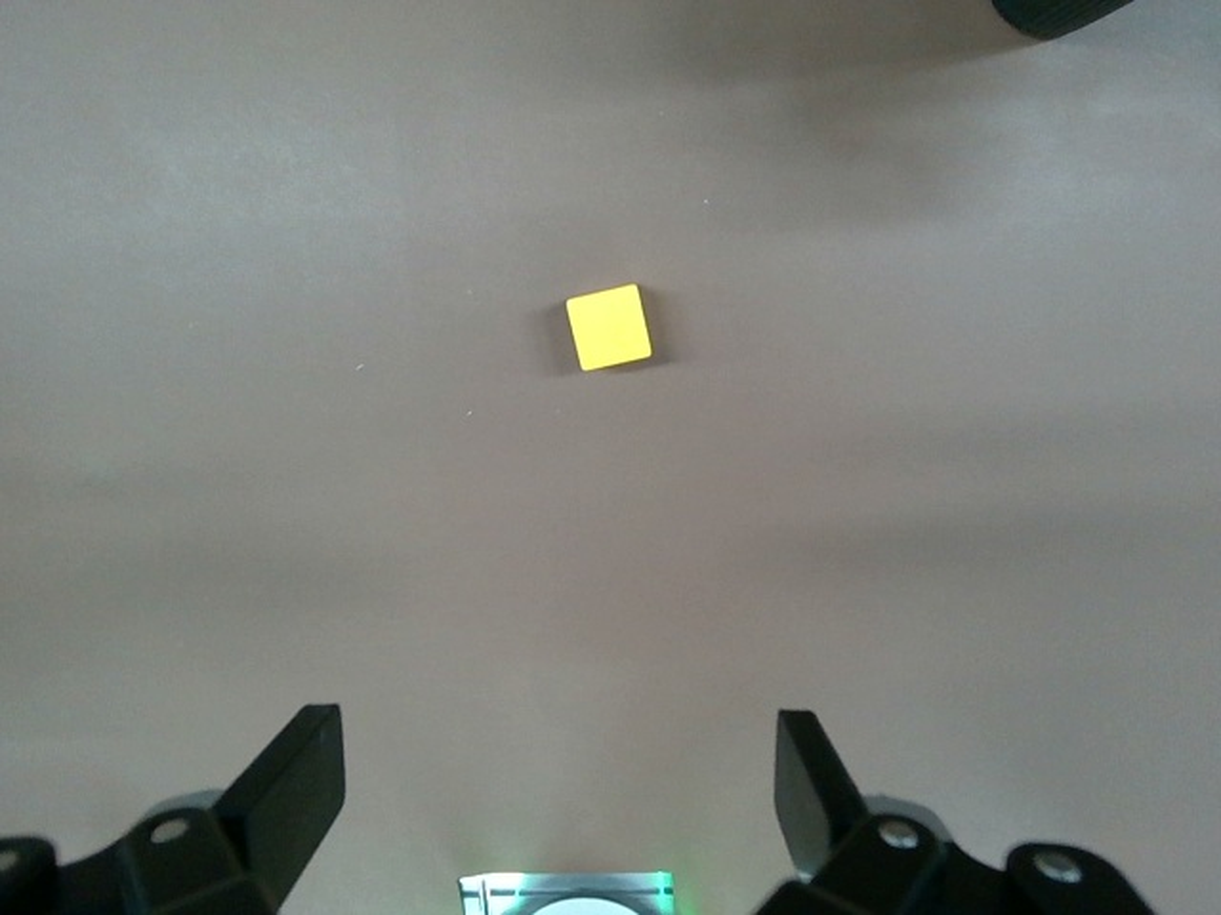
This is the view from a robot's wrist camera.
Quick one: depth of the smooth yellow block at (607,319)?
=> Seen from the camera, the smooth yellow block at (607,319) lies at a depth of 49.5 centimetres.
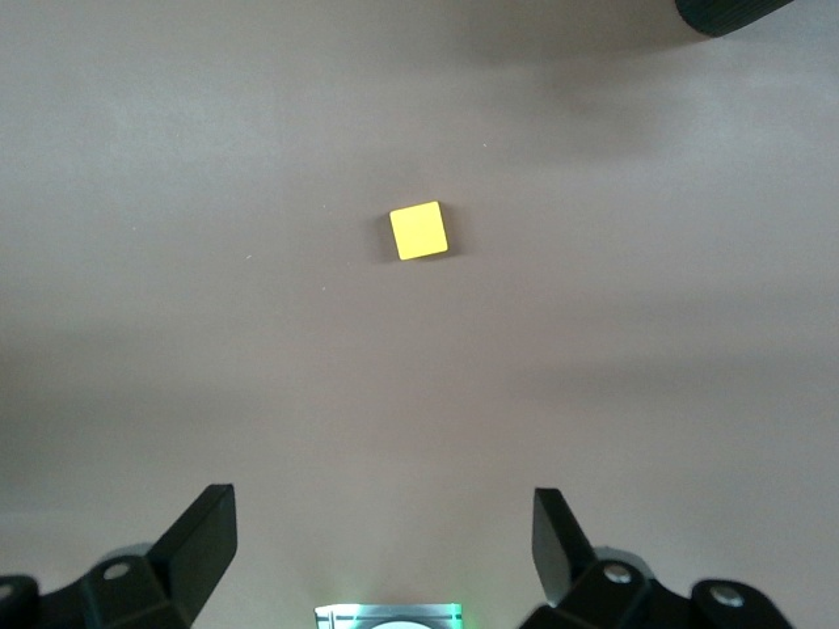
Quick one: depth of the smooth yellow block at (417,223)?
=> Seen from the camera, the smooth yellow block at (417,223) lies at a depth of 50.0 centimetres.
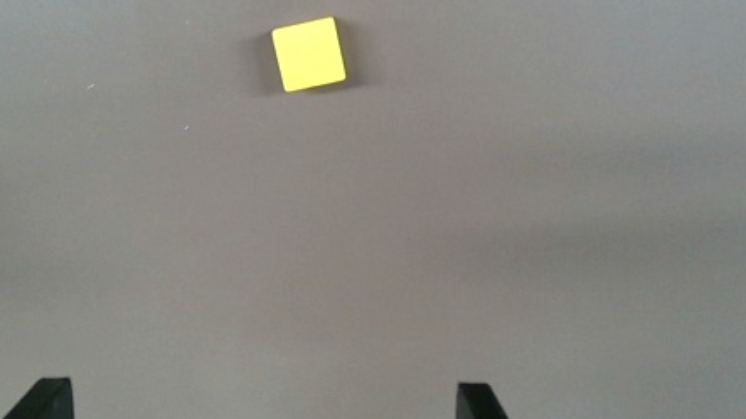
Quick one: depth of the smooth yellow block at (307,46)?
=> Seen from the camera, the smooth yellow block at (307,46) lies at a depth of 50.3 centimetres.
